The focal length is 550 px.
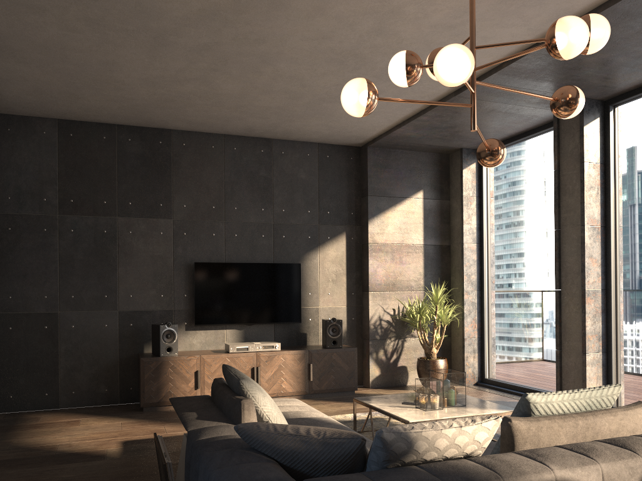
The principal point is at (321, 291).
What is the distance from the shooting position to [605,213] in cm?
528

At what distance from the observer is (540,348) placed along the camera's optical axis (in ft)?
20.2

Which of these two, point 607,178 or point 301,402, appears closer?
point 301,402

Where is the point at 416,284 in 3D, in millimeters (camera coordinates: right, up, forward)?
(1229, 84, 7117)

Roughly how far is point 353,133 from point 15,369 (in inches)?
176

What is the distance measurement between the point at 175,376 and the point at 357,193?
125 inches

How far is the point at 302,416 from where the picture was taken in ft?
12.1

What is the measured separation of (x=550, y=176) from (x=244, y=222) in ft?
11.3

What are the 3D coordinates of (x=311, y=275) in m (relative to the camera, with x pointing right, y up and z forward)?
(-0.11, 0.20, 6.82)

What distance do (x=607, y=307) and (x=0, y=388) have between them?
19.8 feet

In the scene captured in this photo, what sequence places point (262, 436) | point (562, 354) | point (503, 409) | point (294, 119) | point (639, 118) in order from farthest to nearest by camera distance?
point (294, 119)
point (562, 354)
point (639, 118)
point (503, 409)
point (262, 436)

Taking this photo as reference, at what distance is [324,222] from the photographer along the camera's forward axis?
688 centimetres

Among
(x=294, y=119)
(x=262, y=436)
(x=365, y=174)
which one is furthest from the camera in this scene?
(x=365, y=174)

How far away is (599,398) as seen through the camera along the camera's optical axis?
7.87 ft

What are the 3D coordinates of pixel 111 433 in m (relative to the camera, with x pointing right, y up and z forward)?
(-1.80, -1.23, 4.76)

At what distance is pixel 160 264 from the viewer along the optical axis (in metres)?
6.18

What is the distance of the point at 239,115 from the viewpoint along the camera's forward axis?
5.78 metres

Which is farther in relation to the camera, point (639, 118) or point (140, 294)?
point (140, 294)

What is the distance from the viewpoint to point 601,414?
2353 millimetres

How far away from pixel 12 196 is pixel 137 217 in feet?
4.03

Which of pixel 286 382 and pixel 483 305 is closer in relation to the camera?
pixel 286 382

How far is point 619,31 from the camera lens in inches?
152

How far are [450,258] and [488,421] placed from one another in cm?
545
